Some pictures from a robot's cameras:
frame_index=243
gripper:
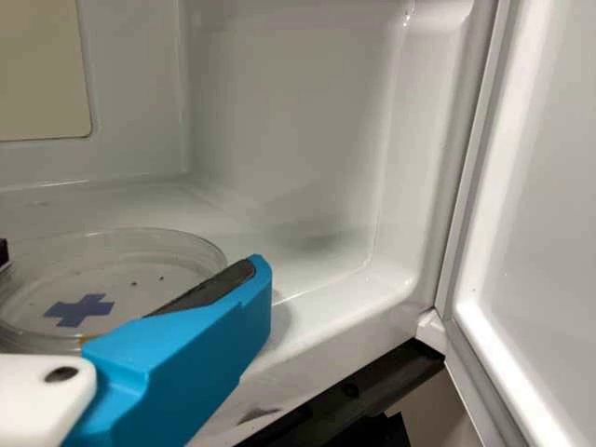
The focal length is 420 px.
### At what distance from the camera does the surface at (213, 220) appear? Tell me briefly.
Maybe 29.7 cm.

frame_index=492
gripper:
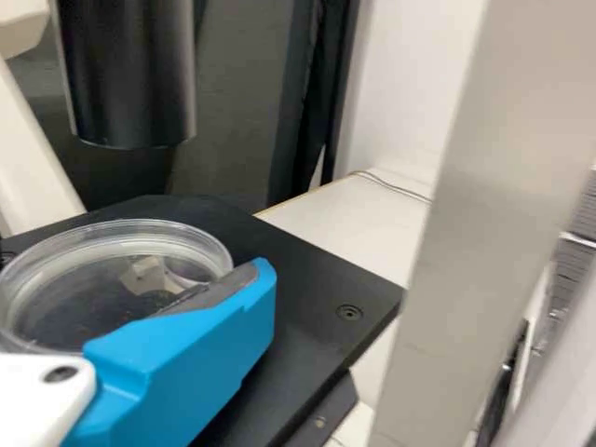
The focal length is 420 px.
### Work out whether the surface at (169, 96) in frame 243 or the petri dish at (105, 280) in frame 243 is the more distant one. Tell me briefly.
The surface at (169, 96) in frame 243 is farther.

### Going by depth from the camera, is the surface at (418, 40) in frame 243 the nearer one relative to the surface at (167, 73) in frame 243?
yes

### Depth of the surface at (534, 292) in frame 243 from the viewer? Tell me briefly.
It's 15.4 cm away.

